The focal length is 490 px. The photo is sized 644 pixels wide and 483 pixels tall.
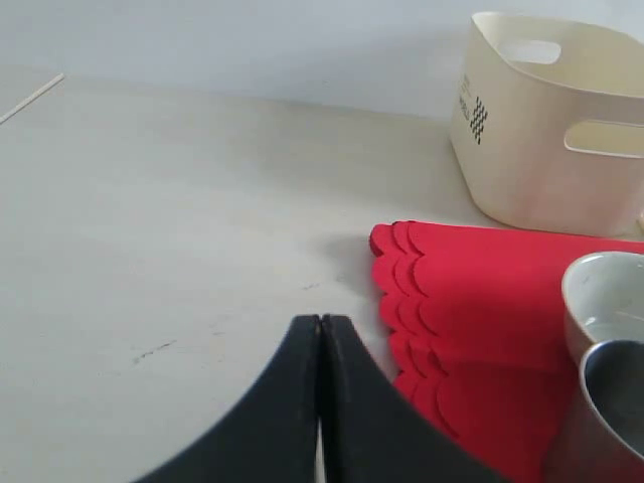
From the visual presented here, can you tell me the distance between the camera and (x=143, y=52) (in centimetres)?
64.7

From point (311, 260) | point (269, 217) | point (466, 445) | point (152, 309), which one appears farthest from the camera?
point (269, 217)

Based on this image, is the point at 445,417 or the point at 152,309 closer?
the point at 445,417

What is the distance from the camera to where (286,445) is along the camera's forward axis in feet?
0.217

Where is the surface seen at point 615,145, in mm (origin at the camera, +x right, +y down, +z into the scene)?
(291, -73, 493)

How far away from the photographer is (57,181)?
46.7 cm

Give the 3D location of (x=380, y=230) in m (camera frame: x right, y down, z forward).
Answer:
(0.051, 0.010, 0.412)

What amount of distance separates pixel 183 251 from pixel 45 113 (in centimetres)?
30.7

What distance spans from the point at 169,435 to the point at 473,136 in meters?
0.386

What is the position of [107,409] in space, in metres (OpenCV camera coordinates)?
(-0.122, 0.109, 0.286)

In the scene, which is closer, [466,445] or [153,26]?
[466,445]

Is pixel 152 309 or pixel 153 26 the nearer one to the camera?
pixel 152 309

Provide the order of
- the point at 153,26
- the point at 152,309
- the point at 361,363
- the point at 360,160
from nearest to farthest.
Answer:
the point at 361,363 → the point at 152,309 → the point at 360,160 → the point at 153,26

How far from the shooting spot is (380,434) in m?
0.070

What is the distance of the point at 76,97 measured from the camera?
0.618 metres

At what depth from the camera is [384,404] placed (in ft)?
0.259

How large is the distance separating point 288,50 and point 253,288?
371mm

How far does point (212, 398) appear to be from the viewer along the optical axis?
297 mm

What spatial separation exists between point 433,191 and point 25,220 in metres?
0.376

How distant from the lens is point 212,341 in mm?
331

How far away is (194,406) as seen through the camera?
0.292 meters

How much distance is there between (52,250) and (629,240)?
0.499 meters

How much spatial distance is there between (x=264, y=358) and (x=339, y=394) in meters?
0.252
